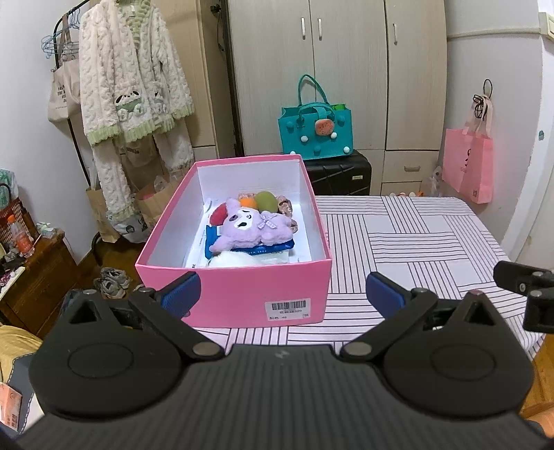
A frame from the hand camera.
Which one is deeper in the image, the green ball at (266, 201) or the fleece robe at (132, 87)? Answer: The fleece robe
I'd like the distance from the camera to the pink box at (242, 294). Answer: 25.8 centimeters
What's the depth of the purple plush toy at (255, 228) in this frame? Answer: 36.6 centimeters
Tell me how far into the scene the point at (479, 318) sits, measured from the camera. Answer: 6.7 centimeters
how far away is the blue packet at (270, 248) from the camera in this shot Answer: 37.5 centimeters
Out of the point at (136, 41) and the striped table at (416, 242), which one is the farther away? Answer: The point at (136, 41)
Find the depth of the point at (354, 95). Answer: 107.6 centimeters
